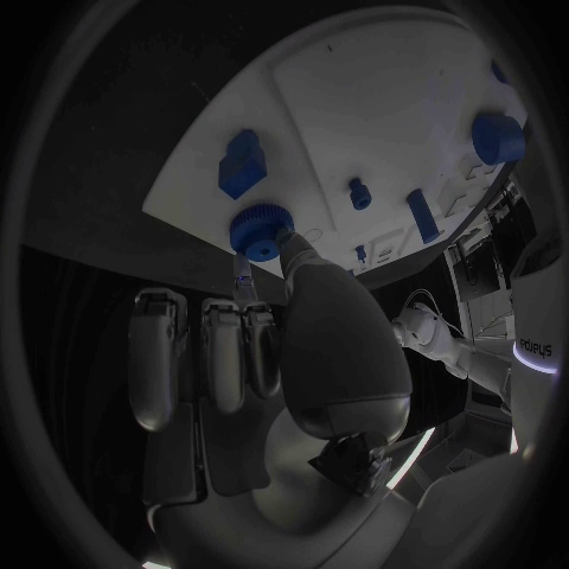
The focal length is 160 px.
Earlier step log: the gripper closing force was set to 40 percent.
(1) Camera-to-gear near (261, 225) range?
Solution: It's 12.2cm away.
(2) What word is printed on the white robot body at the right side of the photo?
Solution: Sharpa
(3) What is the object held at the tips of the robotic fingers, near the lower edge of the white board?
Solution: A blue gear
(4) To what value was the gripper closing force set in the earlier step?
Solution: The gripper closing force was set to 40 percent.
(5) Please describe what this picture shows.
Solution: A robotic hand holds a blue gear near a white board on which several other blue parts are placed, with another robot arm visible in the background.
